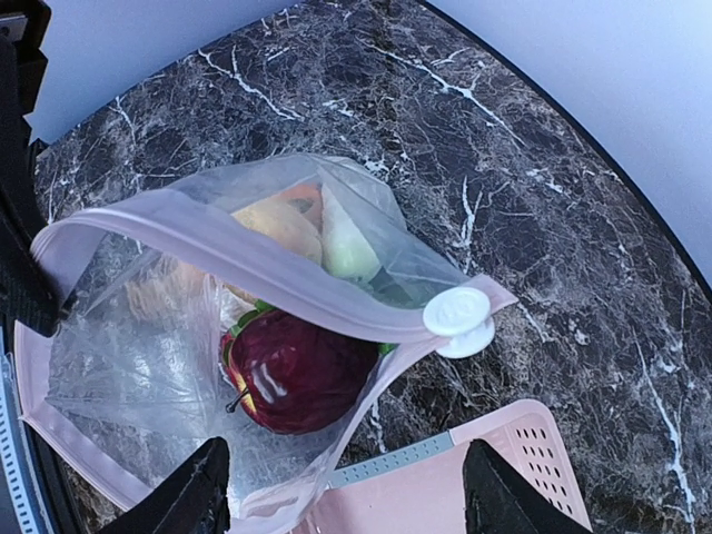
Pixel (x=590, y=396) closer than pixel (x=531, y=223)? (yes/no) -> yes
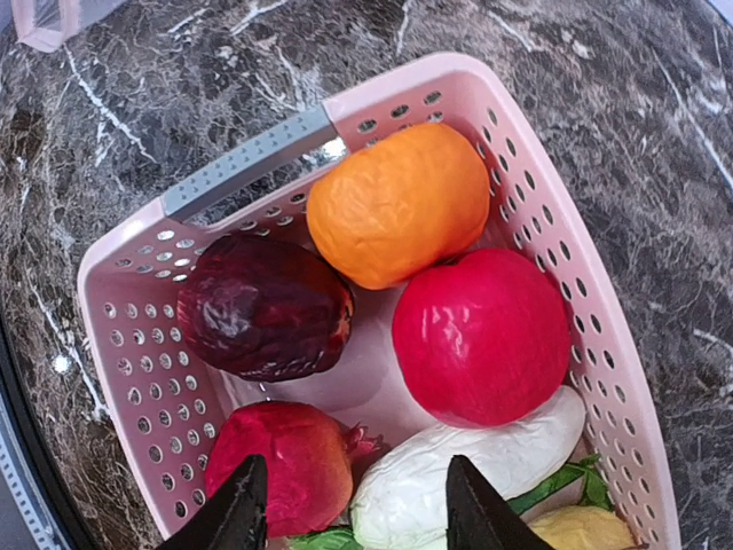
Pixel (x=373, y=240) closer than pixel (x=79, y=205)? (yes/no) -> yes
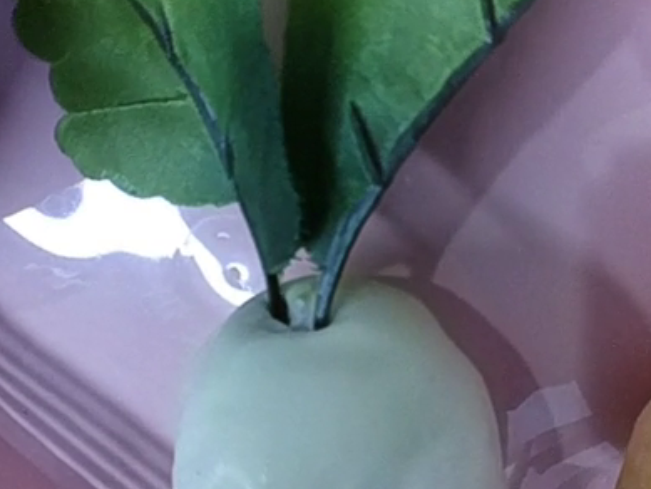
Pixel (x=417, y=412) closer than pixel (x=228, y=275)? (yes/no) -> yes
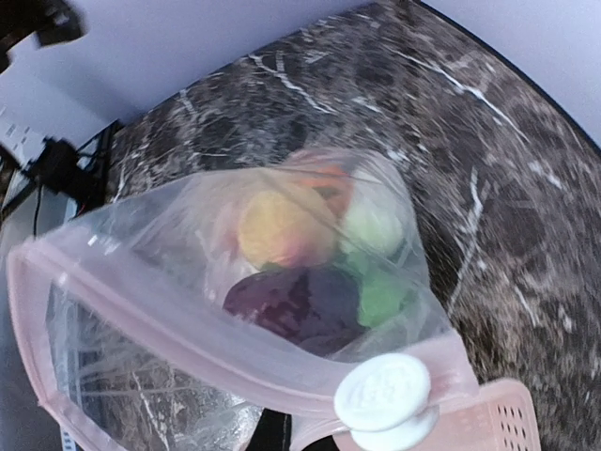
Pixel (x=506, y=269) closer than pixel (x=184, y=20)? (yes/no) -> yes
